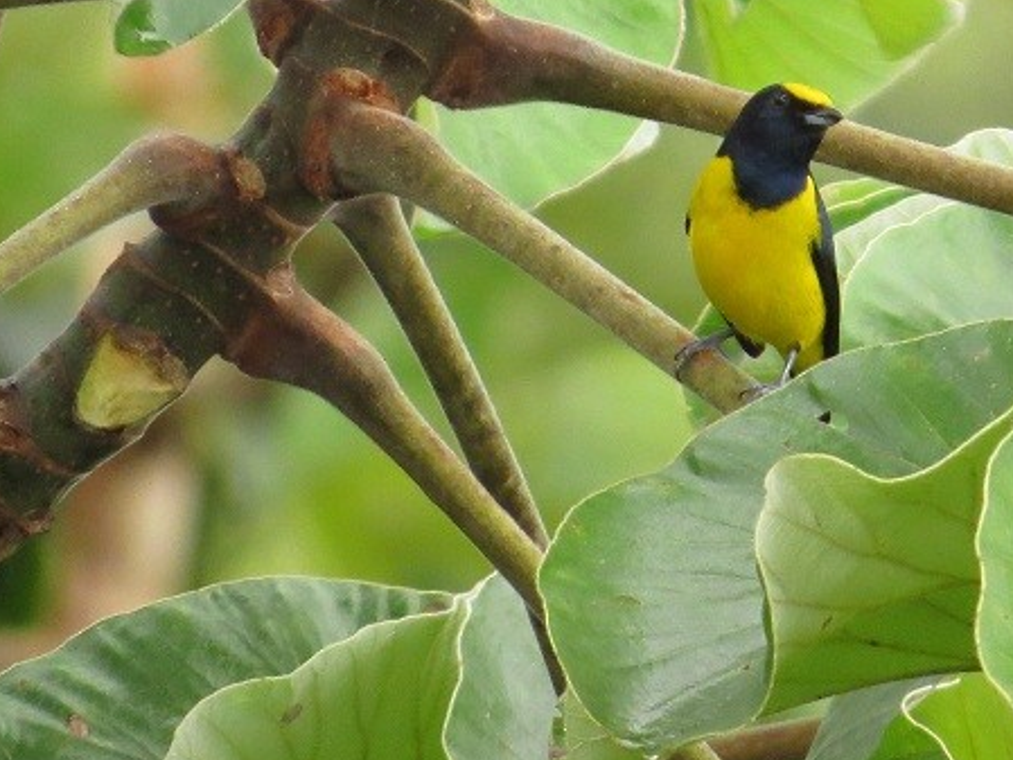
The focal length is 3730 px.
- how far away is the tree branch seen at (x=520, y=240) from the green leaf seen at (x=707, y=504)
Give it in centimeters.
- approximately 11 centimeters
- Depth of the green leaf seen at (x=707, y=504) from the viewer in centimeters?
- approximately 106 centimeters
